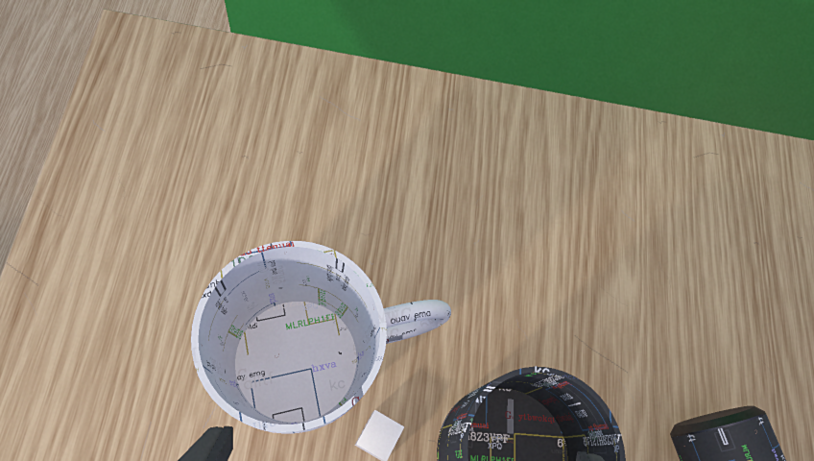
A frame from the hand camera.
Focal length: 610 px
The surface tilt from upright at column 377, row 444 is 90°.
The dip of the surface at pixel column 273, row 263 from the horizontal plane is 88°.
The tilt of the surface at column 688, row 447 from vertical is 12°.
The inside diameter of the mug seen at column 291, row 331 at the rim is 8.3 centimeters.
